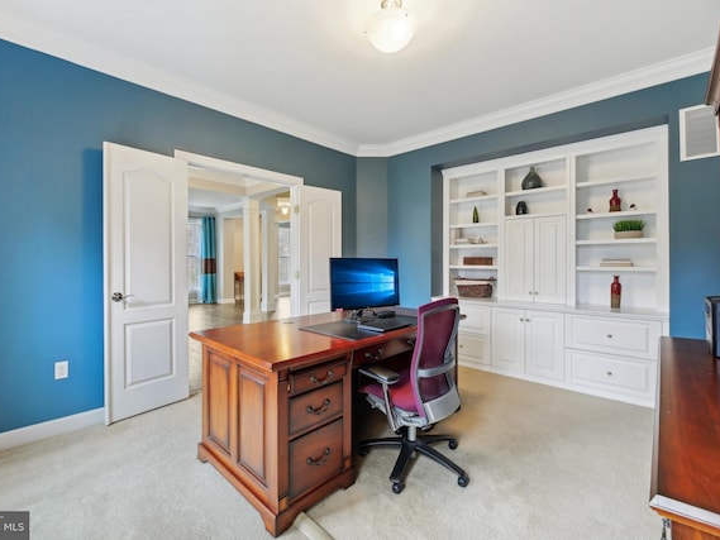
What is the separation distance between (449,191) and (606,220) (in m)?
1.67

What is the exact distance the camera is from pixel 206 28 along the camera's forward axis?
2.26 metres

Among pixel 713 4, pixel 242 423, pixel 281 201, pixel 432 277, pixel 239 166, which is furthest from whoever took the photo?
pixel 281 201

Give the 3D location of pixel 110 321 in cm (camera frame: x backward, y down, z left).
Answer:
(-247, 38, 183)

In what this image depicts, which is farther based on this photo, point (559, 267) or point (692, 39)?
point (559, 267)

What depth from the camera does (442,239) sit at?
447 centimetres

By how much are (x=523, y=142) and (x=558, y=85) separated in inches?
22.9

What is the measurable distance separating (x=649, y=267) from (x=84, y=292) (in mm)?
4697

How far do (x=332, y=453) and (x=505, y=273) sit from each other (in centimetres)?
297

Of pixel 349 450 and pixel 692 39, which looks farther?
pixel 692 39

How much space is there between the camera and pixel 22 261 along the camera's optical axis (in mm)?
2216

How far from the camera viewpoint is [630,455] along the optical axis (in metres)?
2.21

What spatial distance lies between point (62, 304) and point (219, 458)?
161cm

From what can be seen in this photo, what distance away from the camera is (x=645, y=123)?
302cm

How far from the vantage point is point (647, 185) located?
3.36 m

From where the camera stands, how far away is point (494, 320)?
3.76 m

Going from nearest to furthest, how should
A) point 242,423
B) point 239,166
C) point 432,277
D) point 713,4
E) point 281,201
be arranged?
point 242,423
point 713,4
point 239,166
point 432,277
point 281,201

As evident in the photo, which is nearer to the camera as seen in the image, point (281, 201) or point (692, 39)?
point (692, 39)

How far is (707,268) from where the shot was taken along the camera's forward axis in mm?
2719

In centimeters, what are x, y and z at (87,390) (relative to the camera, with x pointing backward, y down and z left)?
(-250, 90, 203)

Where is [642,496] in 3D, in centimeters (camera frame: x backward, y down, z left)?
(-182, 115, -143)

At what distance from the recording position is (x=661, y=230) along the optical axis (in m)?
3.16

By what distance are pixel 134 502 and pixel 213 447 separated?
16.8 inches
